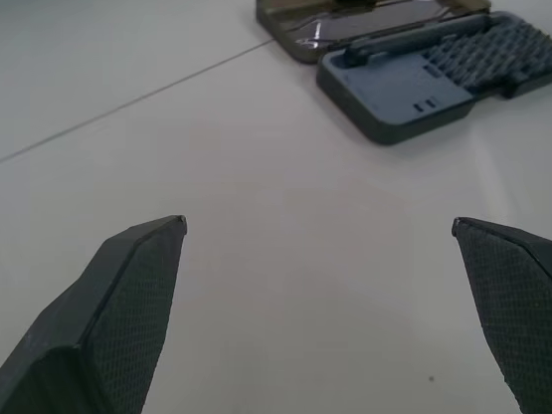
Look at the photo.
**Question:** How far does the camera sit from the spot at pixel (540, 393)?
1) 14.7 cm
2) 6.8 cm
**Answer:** 2)

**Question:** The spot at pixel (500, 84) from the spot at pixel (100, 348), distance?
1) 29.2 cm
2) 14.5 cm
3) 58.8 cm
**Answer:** 1)

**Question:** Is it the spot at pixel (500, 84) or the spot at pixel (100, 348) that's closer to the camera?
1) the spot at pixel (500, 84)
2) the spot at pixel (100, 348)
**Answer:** 2)

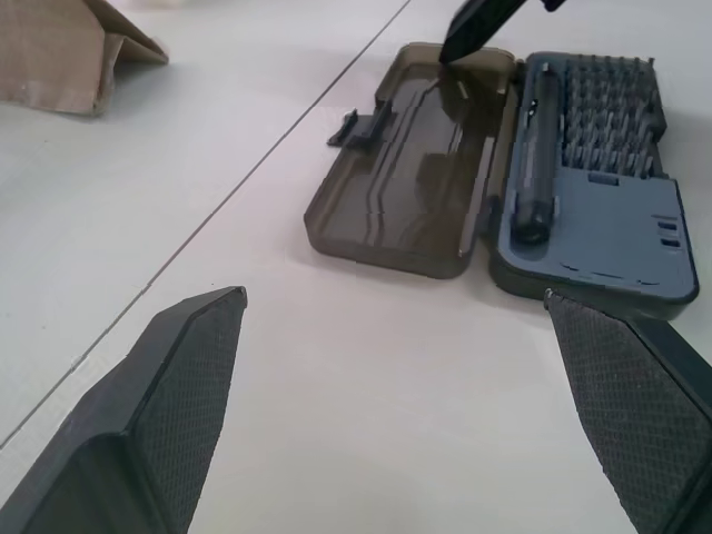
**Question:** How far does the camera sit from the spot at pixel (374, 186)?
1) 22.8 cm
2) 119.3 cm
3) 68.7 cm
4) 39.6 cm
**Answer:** 1)

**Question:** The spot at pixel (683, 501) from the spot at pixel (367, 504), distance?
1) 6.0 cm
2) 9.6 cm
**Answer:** 2)

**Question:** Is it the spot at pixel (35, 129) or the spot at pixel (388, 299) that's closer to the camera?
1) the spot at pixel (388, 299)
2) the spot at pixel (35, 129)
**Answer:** 1)

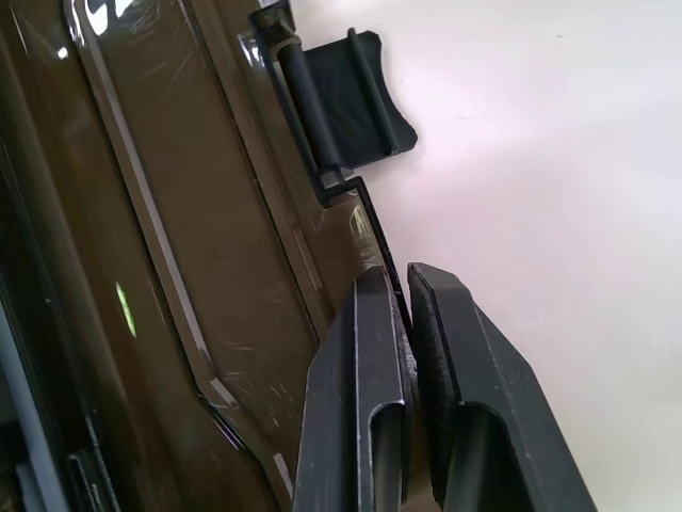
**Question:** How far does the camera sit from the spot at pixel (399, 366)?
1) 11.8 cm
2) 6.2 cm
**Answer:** 2)

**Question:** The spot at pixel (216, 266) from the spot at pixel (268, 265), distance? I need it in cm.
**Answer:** 1.2 cm

